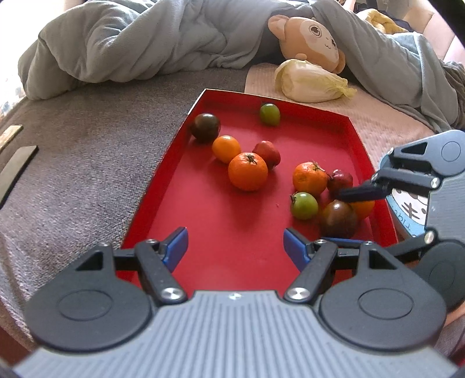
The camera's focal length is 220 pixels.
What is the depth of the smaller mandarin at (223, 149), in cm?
25.3
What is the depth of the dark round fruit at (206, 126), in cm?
27.1
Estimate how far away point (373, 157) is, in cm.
29.7
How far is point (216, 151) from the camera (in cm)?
23.7
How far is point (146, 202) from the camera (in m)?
0.174
